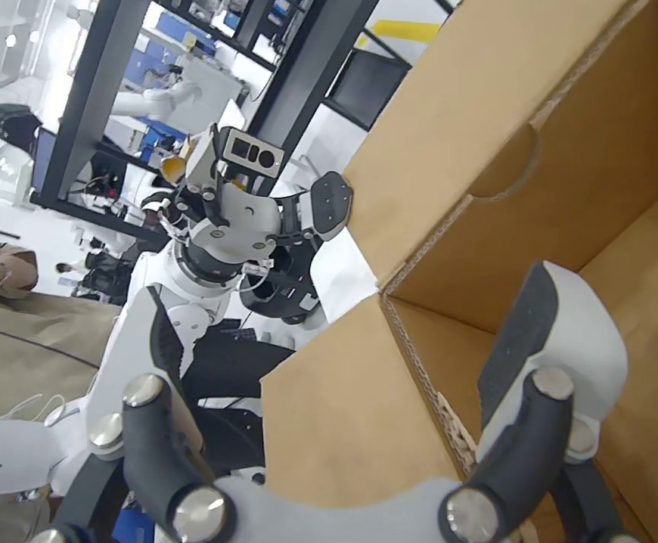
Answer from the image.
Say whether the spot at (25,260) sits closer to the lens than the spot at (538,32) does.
no
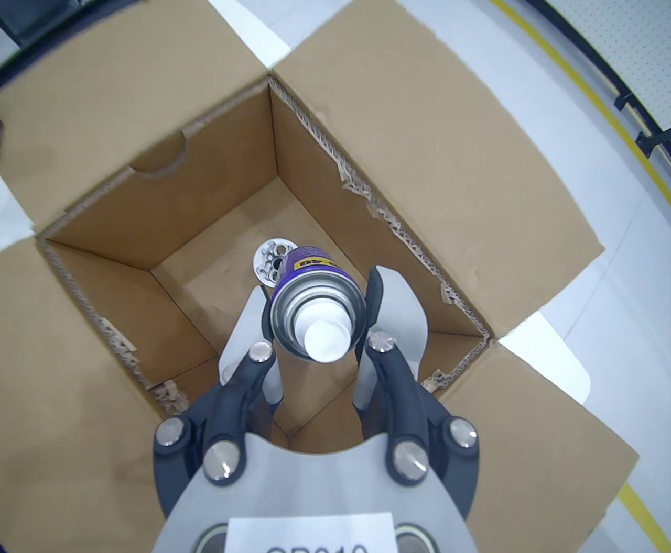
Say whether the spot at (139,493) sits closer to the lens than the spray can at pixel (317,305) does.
no
